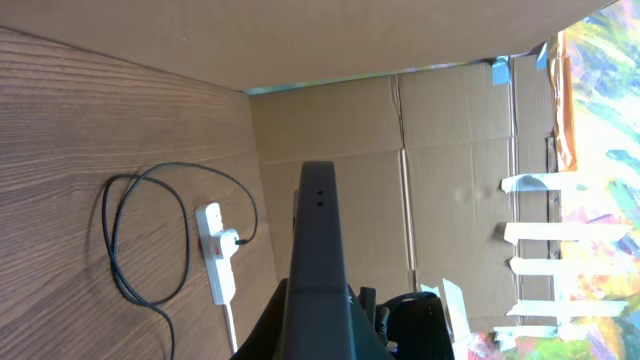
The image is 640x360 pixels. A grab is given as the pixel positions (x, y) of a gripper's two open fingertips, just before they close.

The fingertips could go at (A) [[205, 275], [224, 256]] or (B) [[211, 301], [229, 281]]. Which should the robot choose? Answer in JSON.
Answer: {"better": "A", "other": "off_balance"}

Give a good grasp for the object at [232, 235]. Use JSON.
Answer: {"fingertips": [[230, 224], [236, 259]]}

